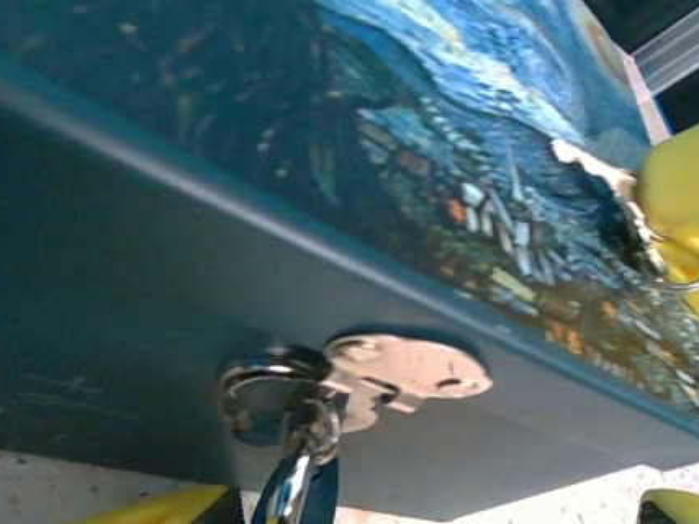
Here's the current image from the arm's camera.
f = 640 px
To set a cup down right next to the tin box at <149, 223>, which side of the image should it go on, right or left?
left

Which side of the hasp, right or left as the camera sees it, would you poke so that it slides farther from the key at <608, 182>?
right

Towing the key at <608, 182> and the hasp away from the lens together, is the key at <608, 182> the trailing one?
no

Which side of the photo, top or bottom, should a crop start from so that the key at <608, 182> disappears before the hasp?
top

In 'from the camera, the key at <608, 182> is on the ___ of the hasp', which option is incorrect, right or left?
left

Would swinging the camera right bring the tin box at <149, 223> closer to the middle of the image?
no

